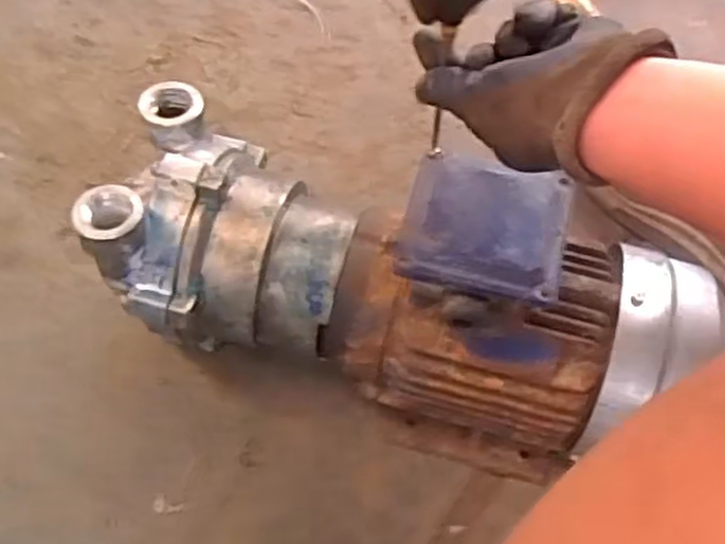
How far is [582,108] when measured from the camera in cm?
39.3

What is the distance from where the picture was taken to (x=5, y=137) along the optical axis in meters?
0.827

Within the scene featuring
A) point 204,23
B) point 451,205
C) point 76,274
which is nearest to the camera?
point 451,205

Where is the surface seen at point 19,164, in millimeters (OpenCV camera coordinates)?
(-346, -109, 808)

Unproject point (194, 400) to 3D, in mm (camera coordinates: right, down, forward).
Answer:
(-144, 110, 681)

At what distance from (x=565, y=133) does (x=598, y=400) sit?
232 mm

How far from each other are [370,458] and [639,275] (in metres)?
0.266

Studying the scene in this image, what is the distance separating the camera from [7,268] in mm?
748

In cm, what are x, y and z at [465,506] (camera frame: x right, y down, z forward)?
(8.5, 19.4, 65.1)

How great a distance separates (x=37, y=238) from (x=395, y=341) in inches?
15.29

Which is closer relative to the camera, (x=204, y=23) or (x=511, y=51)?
(x=511, y=51)

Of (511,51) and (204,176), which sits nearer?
(511,51)

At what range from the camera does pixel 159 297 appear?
1.912ft

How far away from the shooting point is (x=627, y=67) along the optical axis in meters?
0.392

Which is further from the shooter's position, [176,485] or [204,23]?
[204,23]

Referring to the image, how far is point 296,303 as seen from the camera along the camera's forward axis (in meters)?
0.594

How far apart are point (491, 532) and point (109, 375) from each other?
0.354 m

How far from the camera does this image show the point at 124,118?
83.9 cm

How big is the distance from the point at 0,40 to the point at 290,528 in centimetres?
64.4

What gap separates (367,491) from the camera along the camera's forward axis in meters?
0.648

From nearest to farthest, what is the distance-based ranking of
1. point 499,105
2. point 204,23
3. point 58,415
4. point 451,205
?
point 499,105 → point 451,205 → point 58,415 → point 204,23

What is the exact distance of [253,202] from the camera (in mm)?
595

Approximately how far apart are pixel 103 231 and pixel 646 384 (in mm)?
391
